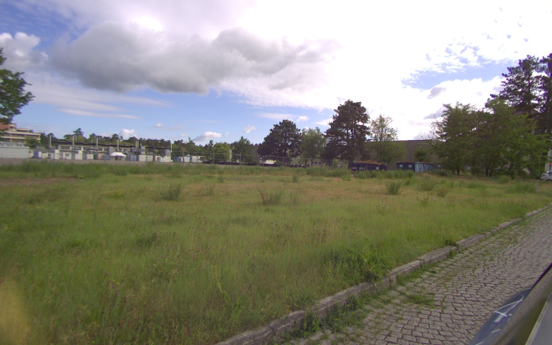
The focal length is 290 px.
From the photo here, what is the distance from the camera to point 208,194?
11453mm

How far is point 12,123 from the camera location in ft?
64.0

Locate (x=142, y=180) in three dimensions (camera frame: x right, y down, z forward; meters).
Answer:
(-7.50, 0.41, 16.13)

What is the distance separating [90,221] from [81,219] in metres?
0.24

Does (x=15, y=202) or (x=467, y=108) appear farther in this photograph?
(x=467, y=108)

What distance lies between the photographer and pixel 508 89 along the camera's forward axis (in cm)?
5145

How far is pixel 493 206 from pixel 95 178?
1754 cm

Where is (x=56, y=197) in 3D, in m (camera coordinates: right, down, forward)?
(-6.05, 0.67, 7.87)

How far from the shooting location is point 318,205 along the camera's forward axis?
904cm

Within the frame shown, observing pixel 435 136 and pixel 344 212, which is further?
pixel 435 136

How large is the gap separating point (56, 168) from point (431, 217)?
834 inches

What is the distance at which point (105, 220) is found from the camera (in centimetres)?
587

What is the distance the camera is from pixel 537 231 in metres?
7.27

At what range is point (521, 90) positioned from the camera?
47.7 meters

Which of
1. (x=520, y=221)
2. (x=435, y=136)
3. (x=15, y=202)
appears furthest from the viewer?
(x=435, y=136)

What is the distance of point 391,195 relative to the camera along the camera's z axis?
13.6m

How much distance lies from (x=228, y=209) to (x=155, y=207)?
1.96 meters

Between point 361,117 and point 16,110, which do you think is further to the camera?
point 361,117

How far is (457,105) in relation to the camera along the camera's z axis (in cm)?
3874

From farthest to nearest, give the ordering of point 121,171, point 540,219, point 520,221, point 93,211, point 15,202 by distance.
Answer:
1. point 121,171
2. point 540,219
3. point 520,221
4. point 15,202
5. point 93,211

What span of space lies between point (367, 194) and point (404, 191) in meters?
4.55

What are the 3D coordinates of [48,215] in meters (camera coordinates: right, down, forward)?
(-4.61, 0.83, 5.80)

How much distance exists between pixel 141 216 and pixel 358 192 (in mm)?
10393
